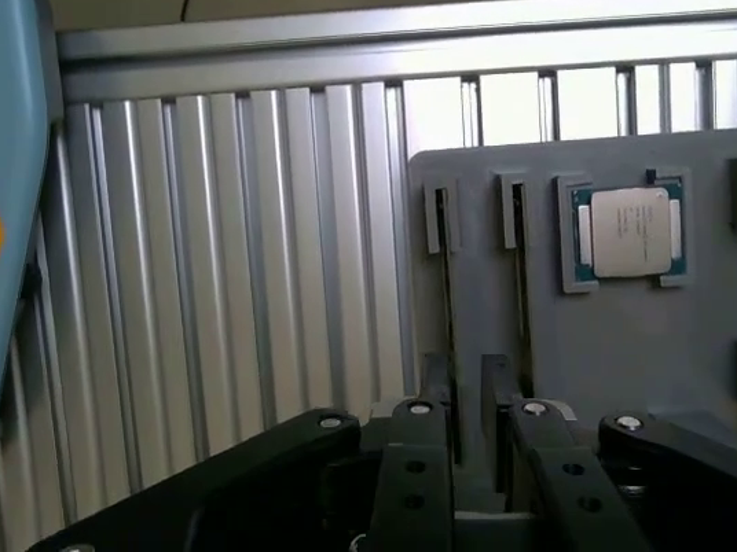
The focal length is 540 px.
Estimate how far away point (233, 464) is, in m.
0.09
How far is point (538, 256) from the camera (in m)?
0.28
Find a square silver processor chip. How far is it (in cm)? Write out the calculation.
Location: (631, 219)
Edges: (629, 188), (634, 276)
Size in pixels = √((634 − 629)² + (276 − 188)²) = 88 px
Real size ≈ 4.3 cm
Distance from the camera = focal length × real size ÷ size in pixels = 540 × 4.3 ÷ 88 = 26.4 cm
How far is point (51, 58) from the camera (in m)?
0.26
